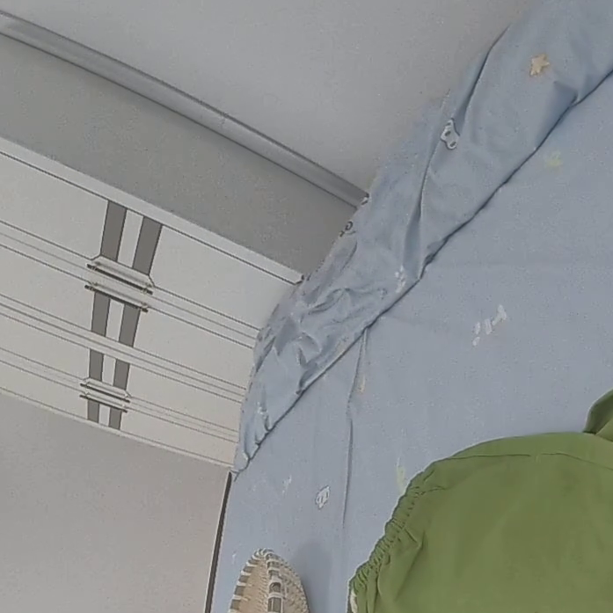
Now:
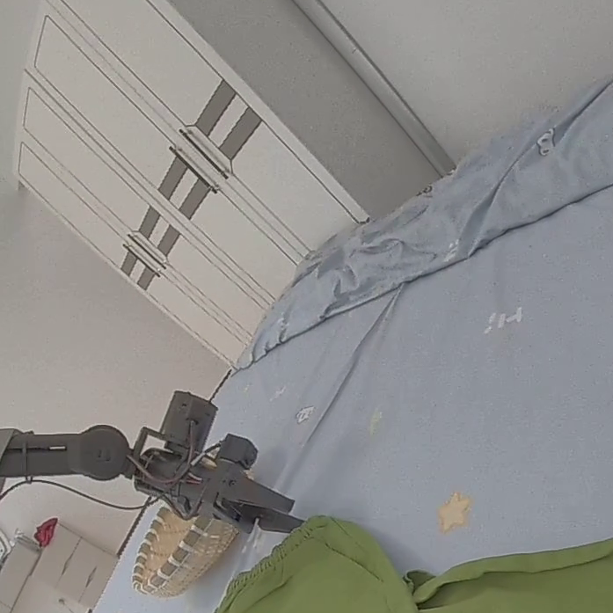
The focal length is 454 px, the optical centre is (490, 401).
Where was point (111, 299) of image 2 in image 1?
[90, 451]
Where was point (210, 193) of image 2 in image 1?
[141, 313]
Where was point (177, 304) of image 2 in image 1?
[154, 430]
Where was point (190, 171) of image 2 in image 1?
[114, 301]
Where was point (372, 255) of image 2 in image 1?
[322, 313]
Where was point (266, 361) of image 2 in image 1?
[262, 455]
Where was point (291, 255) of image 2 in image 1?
[243, 341]
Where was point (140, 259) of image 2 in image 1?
[101, 402]
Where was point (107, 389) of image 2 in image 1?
[128, 541]
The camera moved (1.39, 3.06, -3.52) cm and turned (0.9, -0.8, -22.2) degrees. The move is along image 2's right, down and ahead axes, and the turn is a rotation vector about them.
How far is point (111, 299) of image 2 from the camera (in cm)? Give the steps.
Same point in image 1: (90, 451)
Lens distortion: too large to triangulate
Estimated depth ~ 212.1 cm
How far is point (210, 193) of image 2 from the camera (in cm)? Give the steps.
Same point in image 1: (141, 313)
Lens distortion: too large to triangulate
Estimated depth ~ 142.9 cm
